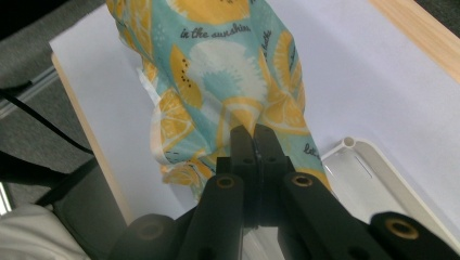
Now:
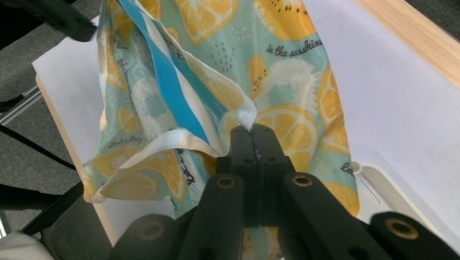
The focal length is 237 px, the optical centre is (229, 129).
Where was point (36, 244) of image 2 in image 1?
[49, 214]
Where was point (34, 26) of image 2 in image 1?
[43, 14]
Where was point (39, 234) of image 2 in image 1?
[51, 206]
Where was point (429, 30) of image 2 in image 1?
[425, 21]
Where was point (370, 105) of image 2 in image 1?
[367, 89]
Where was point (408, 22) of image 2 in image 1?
[406, 12]
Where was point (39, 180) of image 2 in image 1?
[46, 164]
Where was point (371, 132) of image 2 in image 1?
[367, 113]
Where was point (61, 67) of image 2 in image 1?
[76, 47]
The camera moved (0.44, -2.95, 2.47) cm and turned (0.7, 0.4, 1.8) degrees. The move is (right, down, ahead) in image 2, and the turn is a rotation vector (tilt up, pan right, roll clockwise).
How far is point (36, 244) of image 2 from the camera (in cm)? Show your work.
In image 1: (49, 214)
Lens distortion: small
Without the rotation = (49, 214) rotated by (-0.7, -0.4, -1.8) degrees = (48, 223)
Parallax in y = 223 − 244 = -21 px
Pixels from centre = 223 − 129 = 94 px
Depth = (focal length × move down − pixels from centre × move ahead) / parallax = (237 × (-2.95) − 94 × 2.47) / (-21) = (-699.15 − 232.18) / (-21) = -931.33 / (-21) = 44.3 cm
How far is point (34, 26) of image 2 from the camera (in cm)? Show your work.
In image 1: (43, 14)
Lens distortion: small
Without the rotation = (43, 14) rotated by (-0.7, -0.4, -1.8) degrees = (38, 23)
Parallax in x = 38 − 34 = 4 px, too small to triangulate
Depth ≈ 130.2 cm
